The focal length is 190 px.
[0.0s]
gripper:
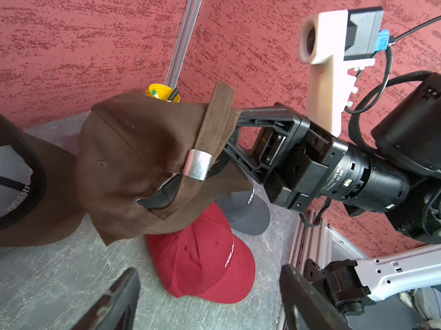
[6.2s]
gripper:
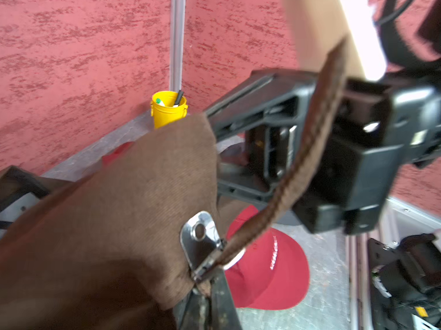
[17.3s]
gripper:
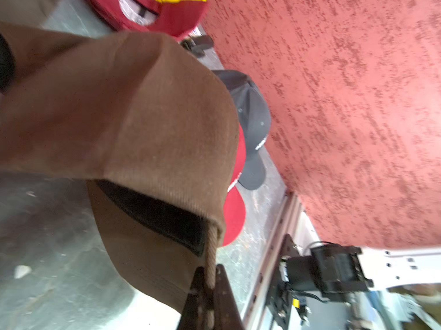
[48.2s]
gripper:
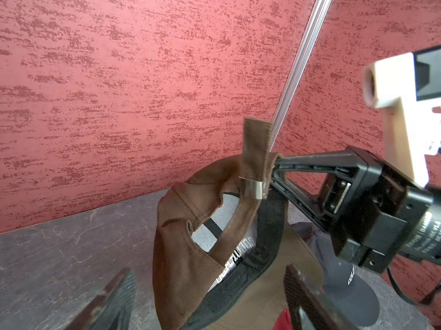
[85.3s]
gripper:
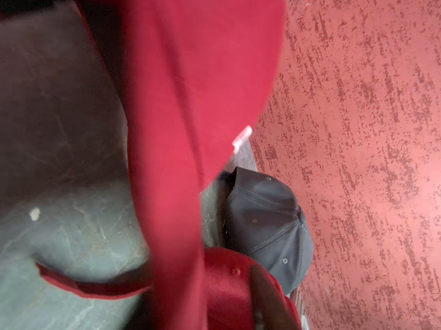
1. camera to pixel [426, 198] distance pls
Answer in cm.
Close to 44.0 cm.
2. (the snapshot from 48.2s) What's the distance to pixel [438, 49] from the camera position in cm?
Maybe 12.9 cm.
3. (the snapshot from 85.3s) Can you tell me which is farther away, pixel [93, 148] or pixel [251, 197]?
I think pixel [251, 197].
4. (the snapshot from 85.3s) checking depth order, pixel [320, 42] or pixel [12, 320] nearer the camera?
Pixel [12, 320] is closer.
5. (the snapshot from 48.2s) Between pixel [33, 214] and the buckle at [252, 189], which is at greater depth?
It would be pixel [33, 214].
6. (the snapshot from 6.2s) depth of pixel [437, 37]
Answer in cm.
It's roughly 10.8 cm from the lens.
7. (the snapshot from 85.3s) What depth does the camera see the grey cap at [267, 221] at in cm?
28.5 cm, roughly.
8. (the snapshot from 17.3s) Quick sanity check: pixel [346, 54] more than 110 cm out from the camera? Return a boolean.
false
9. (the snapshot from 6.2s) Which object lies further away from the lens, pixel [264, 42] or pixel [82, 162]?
I'd go with pixel [264, 42].
